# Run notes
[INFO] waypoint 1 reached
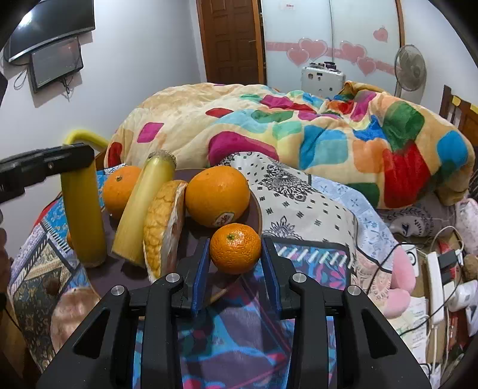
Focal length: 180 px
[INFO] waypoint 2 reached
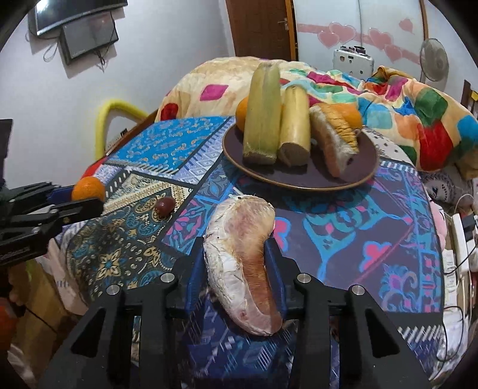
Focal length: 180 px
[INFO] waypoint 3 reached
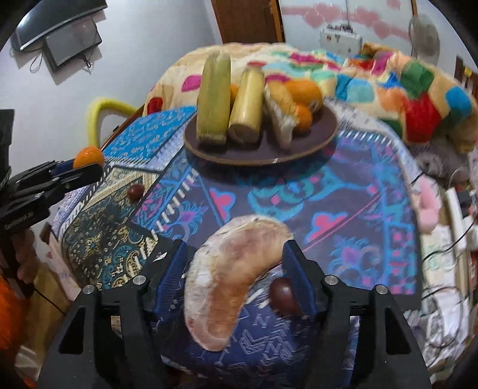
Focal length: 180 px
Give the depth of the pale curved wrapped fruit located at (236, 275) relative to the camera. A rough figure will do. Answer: about 105 mm
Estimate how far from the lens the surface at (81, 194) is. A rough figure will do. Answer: about 244 mm
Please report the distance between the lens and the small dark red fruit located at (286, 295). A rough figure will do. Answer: about 96 mm
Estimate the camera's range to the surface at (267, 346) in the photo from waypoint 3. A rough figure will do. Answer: about 88 mm
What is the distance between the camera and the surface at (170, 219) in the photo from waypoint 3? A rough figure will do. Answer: about 166 mm
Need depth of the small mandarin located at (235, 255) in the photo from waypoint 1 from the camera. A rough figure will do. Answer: about 103 mm
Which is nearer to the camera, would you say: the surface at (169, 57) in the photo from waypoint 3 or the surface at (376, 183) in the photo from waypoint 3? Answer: the surface at (376, 183) in the photo from waypoint 3
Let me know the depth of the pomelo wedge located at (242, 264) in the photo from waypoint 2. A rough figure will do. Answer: about 102 mm
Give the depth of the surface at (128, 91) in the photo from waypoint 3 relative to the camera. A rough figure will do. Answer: about 1119 mm
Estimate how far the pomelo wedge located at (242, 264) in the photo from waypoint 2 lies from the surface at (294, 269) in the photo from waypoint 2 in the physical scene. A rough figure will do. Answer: about 30 mm
